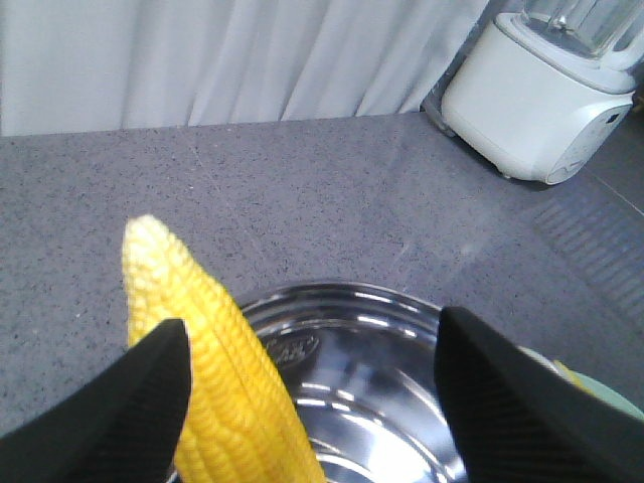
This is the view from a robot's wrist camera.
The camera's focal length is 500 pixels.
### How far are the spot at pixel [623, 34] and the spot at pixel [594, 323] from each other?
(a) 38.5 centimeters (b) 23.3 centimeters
(a)

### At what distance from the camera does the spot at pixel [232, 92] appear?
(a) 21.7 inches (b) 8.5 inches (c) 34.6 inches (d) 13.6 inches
(a)

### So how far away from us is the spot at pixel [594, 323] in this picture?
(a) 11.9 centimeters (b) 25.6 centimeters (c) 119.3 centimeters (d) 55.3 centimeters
(d)

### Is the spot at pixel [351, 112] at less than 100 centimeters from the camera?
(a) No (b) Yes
(b)

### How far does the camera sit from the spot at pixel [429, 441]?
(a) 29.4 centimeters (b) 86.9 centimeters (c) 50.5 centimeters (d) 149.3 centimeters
(a)

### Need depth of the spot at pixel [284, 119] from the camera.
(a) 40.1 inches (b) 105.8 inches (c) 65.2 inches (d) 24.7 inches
(d)

